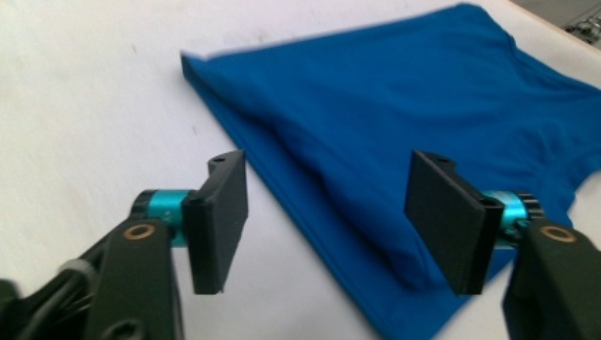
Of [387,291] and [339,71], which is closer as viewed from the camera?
[387,291]

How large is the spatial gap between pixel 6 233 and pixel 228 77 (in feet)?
0.442

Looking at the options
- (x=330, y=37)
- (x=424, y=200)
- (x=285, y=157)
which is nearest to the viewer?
(x=424, y=200)

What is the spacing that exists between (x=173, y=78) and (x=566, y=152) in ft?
0.989

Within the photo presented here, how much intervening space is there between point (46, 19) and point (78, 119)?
0.357 ft

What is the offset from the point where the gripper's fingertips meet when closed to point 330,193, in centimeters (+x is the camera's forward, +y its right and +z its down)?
(5.4, 0.6, 1.1)

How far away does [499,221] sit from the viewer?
0.071 meters

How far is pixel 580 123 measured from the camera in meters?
0.274

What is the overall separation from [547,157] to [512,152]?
0.032 meters

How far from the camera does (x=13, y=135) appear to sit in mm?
153

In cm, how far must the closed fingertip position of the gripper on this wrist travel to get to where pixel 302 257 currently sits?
5.3

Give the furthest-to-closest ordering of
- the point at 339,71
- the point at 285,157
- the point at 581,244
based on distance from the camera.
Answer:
the point at 339,71 → the point at 285,157 → the point at 581,244

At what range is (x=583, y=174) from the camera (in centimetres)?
22.9

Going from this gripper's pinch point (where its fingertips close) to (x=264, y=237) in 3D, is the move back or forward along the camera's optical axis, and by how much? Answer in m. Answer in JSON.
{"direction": "forward", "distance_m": 0.036}

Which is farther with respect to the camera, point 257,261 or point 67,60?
point 67,60

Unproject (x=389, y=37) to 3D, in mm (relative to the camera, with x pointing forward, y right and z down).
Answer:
(294, 85, -127)

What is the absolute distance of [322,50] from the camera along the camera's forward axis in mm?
253

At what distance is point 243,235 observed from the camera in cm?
14.6

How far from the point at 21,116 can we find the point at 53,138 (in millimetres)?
23

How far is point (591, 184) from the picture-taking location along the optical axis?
0.228m

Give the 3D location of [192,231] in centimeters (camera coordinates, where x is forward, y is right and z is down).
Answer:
(7.3, -2.6, 1.5)

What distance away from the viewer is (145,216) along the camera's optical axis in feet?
0.255

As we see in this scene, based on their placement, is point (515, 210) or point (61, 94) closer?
point (515, 210)

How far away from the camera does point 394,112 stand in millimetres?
226

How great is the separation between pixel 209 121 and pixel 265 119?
0.035 m

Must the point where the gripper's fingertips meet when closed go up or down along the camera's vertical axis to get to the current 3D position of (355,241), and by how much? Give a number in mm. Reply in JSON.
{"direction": "down", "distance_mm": 34}

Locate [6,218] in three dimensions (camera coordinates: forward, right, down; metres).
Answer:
(0.129, -0.124, 0.021)
